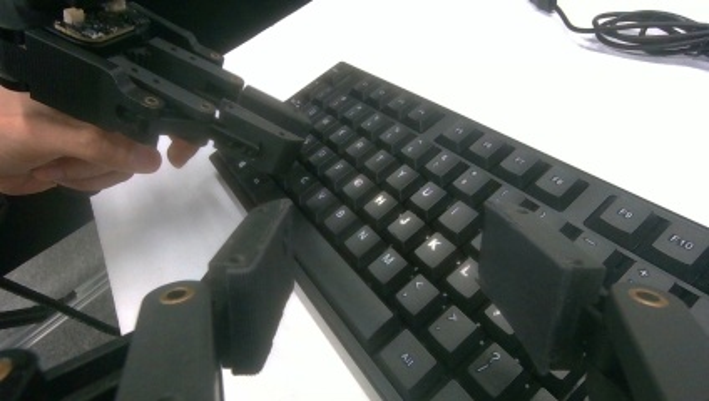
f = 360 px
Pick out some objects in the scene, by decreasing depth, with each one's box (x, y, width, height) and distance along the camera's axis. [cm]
- coiled black cable: [553, 5, 156, 52], 23.0 cm
- black computer keyboard: [212, 63, 497, 338], 18.7 cm

